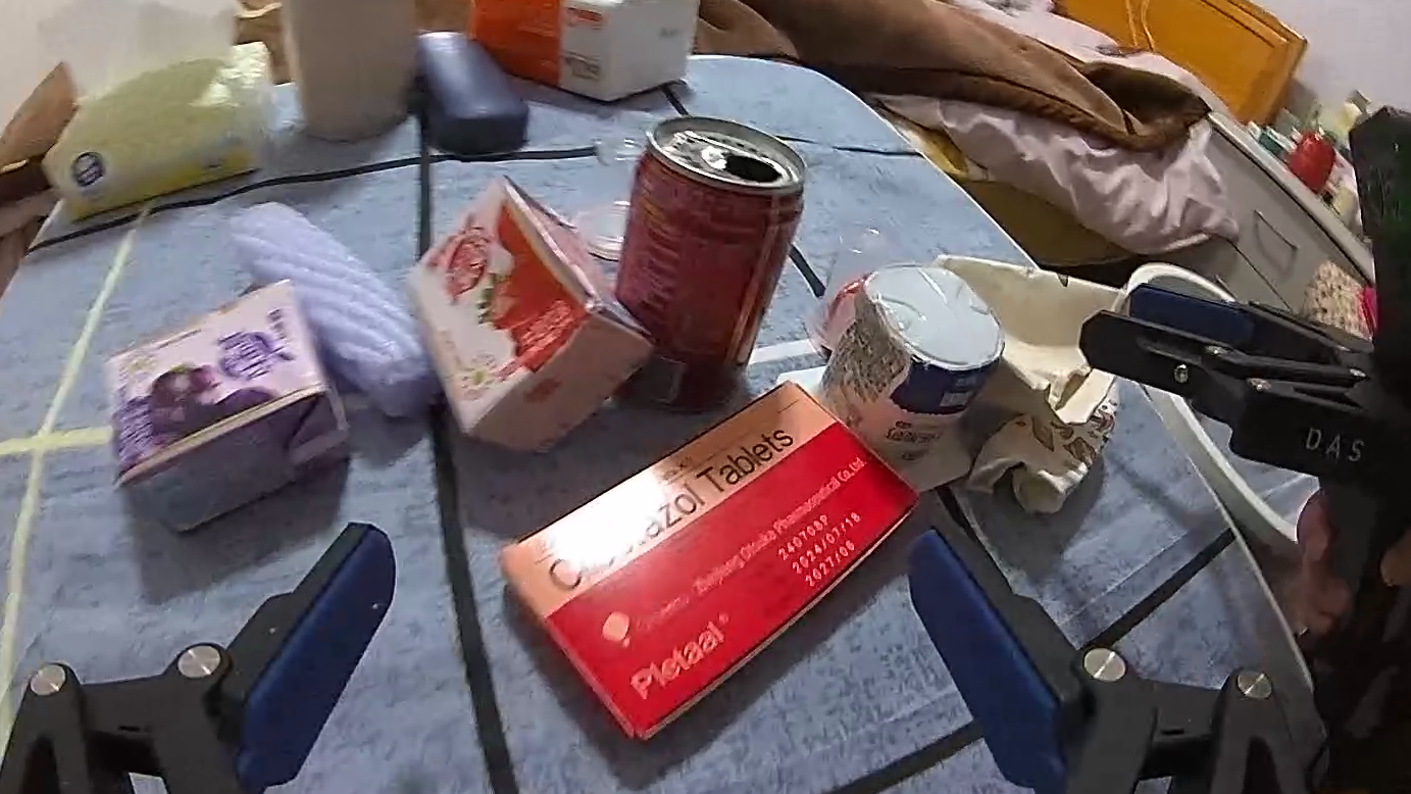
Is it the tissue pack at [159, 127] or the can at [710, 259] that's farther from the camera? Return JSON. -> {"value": "tissue pack"}
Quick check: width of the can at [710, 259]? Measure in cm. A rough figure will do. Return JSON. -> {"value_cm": 5}
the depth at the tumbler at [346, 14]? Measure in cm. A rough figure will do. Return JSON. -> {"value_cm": 26}
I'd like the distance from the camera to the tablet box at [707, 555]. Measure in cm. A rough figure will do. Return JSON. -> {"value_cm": 15}
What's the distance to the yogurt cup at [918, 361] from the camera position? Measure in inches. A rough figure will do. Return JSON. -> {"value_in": 6}
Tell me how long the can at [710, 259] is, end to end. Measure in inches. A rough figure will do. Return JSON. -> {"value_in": 3}
